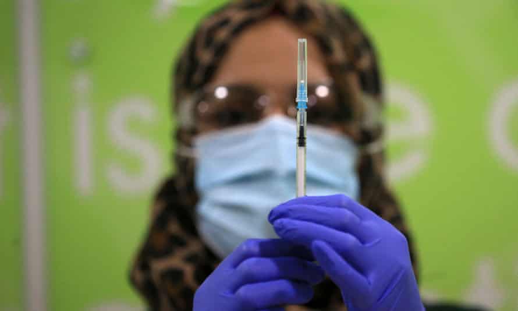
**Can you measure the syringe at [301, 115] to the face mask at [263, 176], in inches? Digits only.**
4.6

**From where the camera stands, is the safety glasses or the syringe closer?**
syringe

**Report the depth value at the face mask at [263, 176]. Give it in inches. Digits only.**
16.8

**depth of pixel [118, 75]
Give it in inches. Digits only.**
21.6

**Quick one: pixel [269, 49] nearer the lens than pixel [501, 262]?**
Yes

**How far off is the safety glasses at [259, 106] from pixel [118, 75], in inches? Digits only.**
7.4

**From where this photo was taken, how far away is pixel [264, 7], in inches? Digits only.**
18.3

